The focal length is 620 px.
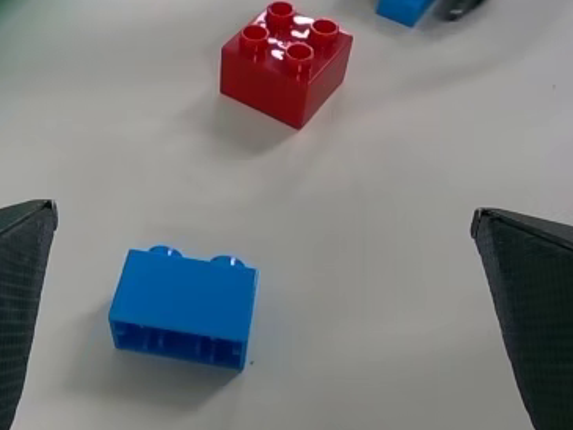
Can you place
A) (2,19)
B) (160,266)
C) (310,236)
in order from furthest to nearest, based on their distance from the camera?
(2,19)
(310,236)
(160,266)

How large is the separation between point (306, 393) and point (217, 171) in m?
0.074

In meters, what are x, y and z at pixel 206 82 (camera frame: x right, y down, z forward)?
(-0.028, -0.046, 0.213)

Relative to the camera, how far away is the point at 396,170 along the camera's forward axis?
0.645 ft

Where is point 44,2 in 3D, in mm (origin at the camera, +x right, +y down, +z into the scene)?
(-94, -83, 229)

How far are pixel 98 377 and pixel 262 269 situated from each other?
0.051 metres

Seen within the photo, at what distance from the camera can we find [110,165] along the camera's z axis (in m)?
0.186

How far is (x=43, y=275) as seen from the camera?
0.309ft

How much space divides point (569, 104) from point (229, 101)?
0.117 meters

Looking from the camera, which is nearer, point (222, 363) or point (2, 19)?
point (222, 363)

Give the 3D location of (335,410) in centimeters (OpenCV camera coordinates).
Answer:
(1.1, 4.5, 14.5)

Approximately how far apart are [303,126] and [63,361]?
0.347 feet

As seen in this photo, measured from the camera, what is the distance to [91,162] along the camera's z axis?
0.186 metres

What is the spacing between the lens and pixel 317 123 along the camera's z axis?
0.207 meters

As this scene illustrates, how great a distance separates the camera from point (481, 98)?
0.220m

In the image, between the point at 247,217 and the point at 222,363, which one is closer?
the point at 222,363

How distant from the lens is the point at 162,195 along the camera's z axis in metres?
0.181

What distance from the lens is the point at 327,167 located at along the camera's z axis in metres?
0.195

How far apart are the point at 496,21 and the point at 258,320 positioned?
16.2cm

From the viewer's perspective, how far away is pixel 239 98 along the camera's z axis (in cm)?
20.8

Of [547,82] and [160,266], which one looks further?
[547,82]

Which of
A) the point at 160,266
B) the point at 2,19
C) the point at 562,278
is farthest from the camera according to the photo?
the point at 2,19
